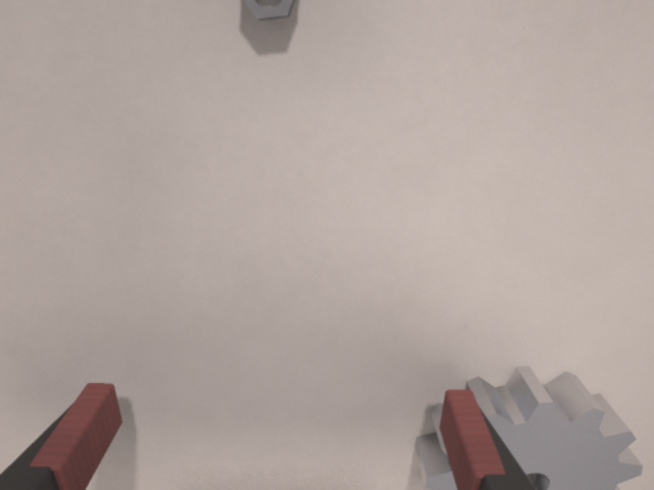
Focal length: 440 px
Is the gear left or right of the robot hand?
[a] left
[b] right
[b] right
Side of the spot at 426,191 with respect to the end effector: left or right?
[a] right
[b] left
[a] right
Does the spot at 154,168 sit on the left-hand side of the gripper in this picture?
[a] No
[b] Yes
[b] Yes
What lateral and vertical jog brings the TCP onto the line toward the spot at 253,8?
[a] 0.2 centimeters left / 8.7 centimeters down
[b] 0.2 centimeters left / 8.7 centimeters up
[b] 0.2 centimeters left / 8.7 centimeters up
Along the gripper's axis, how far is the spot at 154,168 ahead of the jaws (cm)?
1.1 centimeters
